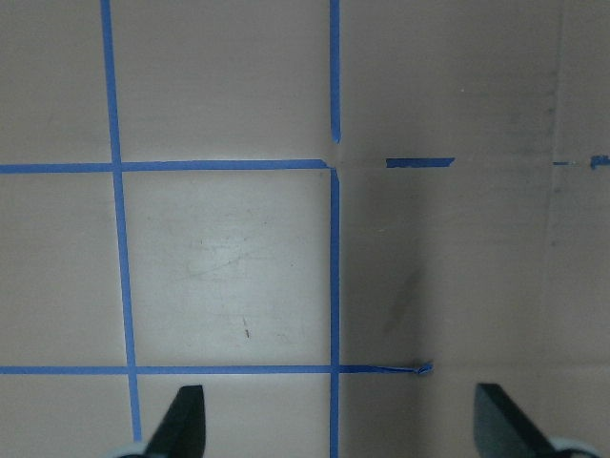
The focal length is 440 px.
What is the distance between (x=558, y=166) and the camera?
1.567 feet

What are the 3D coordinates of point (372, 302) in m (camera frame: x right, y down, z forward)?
(0.072, 0.086, 0.506)

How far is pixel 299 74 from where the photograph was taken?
466mm

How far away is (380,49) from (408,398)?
0.397m

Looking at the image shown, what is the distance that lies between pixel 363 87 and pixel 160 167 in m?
0.237

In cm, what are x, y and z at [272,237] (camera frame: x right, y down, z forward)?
(-4.2, 1.0, 49.5)

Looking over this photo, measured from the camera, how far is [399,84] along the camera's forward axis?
466mm

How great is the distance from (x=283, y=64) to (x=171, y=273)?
26.2cm

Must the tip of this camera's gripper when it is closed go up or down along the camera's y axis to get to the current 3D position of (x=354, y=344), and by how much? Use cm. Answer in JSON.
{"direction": "down", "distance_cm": 7.7}

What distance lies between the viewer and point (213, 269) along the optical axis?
50.2 centimetres

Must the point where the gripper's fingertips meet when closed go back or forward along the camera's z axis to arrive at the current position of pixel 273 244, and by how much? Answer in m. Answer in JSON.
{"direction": "forward", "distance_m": 0.336}

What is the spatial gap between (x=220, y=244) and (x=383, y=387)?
0.255 metres

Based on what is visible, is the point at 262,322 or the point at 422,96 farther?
the point at 262,322

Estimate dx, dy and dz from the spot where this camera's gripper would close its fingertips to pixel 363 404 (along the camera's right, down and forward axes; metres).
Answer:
(0.053, 0.151, 0.365)

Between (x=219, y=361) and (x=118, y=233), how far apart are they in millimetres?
188

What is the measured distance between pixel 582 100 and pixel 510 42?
10.0cm

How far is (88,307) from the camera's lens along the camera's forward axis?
512 mm

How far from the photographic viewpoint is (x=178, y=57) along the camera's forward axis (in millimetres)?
465

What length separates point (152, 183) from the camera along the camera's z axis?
1.600ft

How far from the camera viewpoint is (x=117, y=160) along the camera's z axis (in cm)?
48.4

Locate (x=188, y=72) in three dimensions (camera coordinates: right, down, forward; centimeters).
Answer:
(-12.8, -16.5, 46.8)

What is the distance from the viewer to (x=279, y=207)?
0.490 meters

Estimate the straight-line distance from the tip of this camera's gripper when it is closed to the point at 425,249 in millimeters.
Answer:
356

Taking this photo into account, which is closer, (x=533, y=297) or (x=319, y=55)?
(x=319, y=55)
